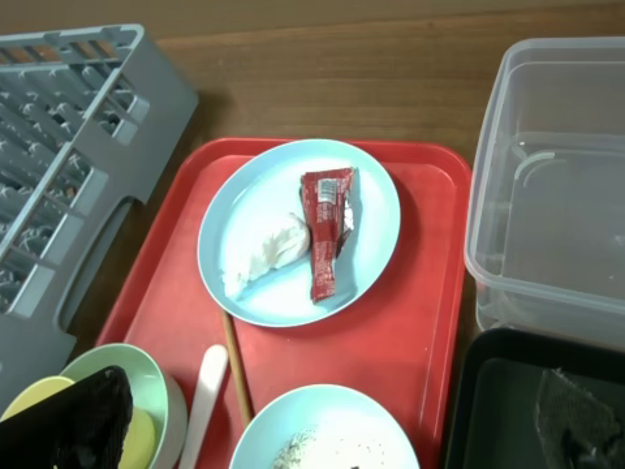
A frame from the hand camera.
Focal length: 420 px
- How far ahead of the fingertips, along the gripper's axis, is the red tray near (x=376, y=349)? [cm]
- Roughly 18.3 cm
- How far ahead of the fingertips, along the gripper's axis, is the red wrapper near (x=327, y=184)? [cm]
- Roughly 30.1 cm
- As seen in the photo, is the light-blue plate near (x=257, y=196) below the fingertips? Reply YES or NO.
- NO
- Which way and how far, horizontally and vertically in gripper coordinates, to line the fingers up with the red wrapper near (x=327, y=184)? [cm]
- Left by 0.7 cm, down by 4.9 cm
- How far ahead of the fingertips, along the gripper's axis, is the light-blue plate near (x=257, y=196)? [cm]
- Roughly 32.0 cm
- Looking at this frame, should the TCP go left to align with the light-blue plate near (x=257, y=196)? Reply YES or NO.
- YES
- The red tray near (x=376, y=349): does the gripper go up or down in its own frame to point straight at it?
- Down
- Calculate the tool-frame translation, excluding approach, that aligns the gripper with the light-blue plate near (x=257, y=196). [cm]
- Left by 7.7 cm, down by 6.7 cm
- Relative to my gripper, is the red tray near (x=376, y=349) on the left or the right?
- Right
